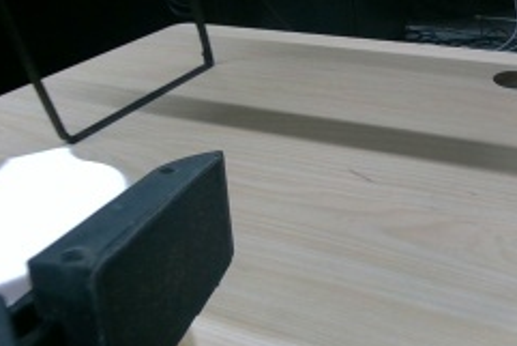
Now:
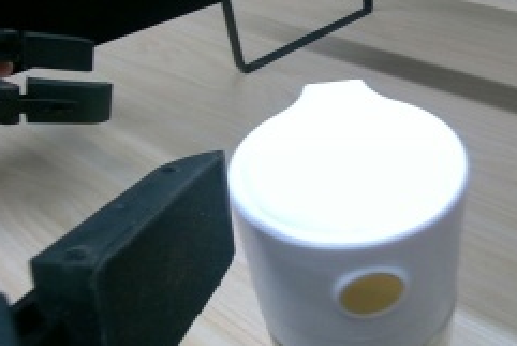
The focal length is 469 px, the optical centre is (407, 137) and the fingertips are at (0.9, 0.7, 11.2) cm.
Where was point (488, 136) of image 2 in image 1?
[303, 169]
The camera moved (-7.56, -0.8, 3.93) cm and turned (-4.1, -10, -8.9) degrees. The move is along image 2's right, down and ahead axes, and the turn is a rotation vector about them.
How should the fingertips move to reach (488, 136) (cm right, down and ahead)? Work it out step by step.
Same point in image 1: (303, 169)
Lens distortion: small
Corrected for the turn = (303, 169) rotated by (4.1, 10, 8.9) degrees = (385, 125)
Shift in x = 385 - 488 = -103 px
Pixels from centre = 385 - 407 = -22 px
Depth = (focal length * move right - pixels from centre * move ahead) / shift = (469 * (-7.56) - (-22) * 3.93) / (-103) = (-3545.64 - (-86.46)) / (-103) = -3459.18 / (-103) = 33.6 cm
Right of the camera = (x - centre x) * depth / focal length = (488 - 407) * 33.6 / 469 = 5.8 cm
Down from the camera = (y - centre y) * depth / focal length = (136 - 137) * 33.6 / 469 = -0.1 cm
From the fingertips = (right, down, depth) - fingertips = (5.8, -0.1, 33.6) - (0.9, 0.7, 11.2) = (4.9, -0.8, 22.4) cm
Between the fingers? no
